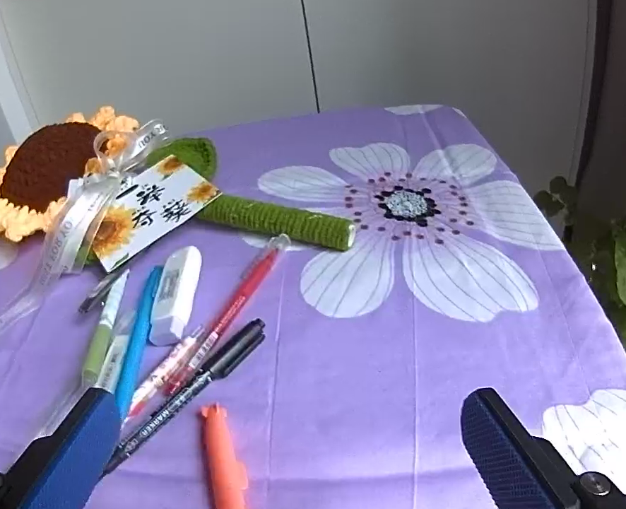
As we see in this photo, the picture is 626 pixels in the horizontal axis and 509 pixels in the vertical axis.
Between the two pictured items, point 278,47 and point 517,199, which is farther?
point 278,47

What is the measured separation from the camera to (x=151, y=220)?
32.8 cm

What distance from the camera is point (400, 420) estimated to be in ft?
0.67

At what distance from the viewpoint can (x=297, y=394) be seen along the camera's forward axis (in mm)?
223

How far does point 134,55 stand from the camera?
0.64m

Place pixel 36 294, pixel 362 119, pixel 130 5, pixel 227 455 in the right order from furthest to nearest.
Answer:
pixel 130 5, pixel 362 119, pixel 36 294, pixel 227 455

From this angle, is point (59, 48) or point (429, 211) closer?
point (429, 211)

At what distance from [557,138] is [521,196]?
0.56 metres

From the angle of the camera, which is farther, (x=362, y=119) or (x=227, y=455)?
(x=362, y=119)

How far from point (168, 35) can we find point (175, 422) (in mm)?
627

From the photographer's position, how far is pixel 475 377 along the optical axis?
0.21m

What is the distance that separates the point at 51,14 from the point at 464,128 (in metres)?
0.68

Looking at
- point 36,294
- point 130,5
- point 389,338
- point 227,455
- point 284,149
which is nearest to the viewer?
point 227,455

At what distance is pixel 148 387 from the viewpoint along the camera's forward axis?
0.737ft

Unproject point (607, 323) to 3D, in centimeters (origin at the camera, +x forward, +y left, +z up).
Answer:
(22.6, -18.5, -4.1)

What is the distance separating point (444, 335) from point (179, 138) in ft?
1.07

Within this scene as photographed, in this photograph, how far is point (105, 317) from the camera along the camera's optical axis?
0.26 metres

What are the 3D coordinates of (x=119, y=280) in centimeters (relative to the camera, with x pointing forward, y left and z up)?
(29.8, 14.2, -1.8)

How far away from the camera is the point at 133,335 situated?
9.83 inches

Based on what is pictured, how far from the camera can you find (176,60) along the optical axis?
0.65m

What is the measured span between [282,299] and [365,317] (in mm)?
57

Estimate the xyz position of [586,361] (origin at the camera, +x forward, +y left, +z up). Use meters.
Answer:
(0.209, -0.158, -0.060)

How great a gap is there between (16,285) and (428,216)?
1.188 ft
